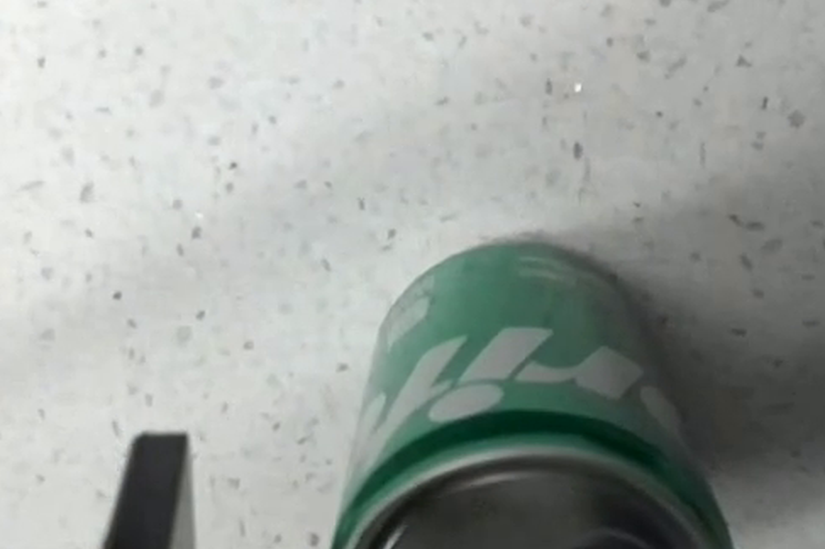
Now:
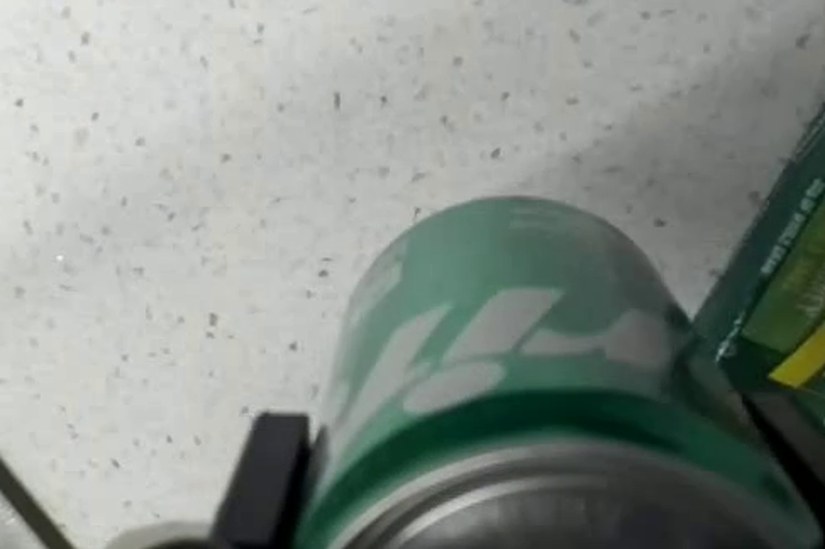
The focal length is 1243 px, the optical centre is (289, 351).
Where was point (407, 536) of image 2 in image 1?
moved
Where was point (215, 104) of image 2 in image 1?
[335, 309]
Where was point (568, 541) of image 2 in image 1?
moved
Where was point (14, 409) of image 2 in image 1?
out of view
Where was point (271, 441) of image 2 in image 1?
on the gripper
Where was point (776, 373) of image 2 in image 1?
out of view
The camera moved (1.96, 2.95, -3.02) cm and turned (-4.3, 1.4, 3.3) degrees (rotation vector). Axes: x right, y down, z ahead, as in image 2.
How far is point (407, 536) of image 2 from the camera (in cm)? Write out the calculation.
Match in image 1: it moved, so can't triangulate
Depth ≈ 12.9 cm
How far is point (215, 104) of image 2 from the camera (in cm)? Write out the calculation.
Match in image 1: (335, 309)
Lens distortion: small
Without the rotation = (335, 309) rotated by (4.3, -1.4, -3.3) degrees = (300, 214)
Disparity in y = 214 - 104 = 110 px
Pixels from centre = 214 - 351 = -137 px
Depth = (focal length · move down - pixels from centre · move ahead) / disparity = (1243 · 2.95 - (-137) · (-3.02)) / 110 = (3666.85 - 413.74) / 110 = 3253.11 / 110 = 29.6 cm
